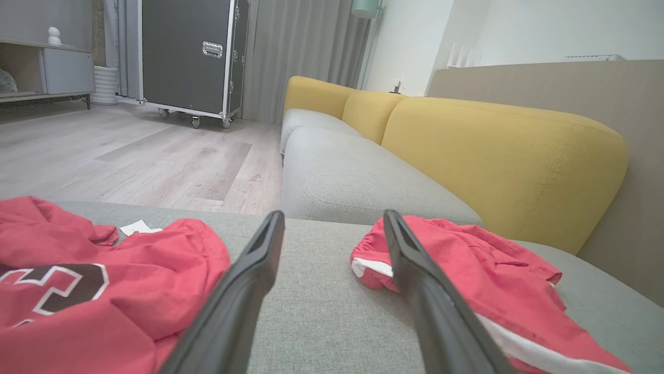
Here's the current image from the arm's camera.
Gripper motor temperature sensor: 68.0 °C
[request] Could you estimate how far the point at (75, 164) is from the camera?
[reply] 47.2 inches.
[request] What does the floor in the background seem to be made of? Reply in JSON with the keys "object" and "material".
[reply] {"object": "floor", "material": "wood or wood-look planks"}
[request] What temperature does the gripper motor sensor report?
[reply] 68.0 °C
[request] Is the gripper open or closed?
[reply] The gripper is open.
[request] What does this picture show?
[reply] A gripper's two dark fingers reach over a grey cushioned surface with red and white clothing on it, with a yellow and grey sofa and a black wheeled case in the room beyond.
